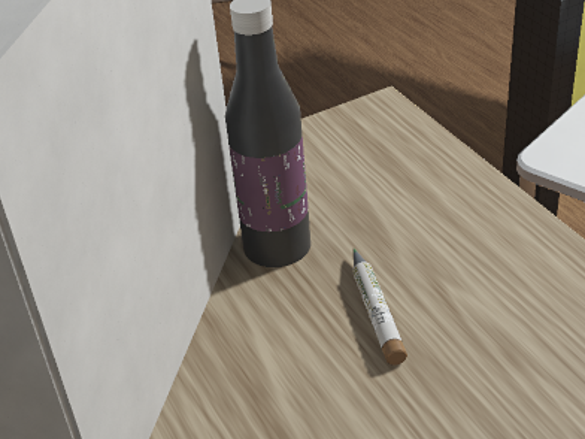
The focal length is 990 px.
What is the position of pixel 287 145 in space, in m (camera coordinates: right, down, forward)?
(-0.005, -0.058, 0.781)

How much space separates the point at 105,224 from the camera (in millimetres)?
607

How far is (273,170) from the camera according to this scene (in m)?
0.789

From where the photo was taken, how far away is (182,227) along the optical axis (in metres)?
0.748

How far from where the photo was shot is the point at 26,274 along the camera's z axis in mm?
512

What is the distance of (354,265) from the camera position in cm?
83.0

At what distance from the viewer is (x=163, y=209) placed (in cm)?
70.4

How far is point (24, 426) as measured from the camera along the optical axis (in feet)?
1.955

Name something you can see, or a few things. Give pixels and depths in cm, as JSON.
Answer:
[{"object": "bottle", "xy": [266, 144], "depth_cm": 77.3}]

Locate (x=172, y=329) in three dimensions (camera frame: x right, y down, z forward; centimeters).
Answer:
(-9.2, 8.3, 74.4)

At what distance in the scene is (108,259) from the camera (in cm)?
61.5
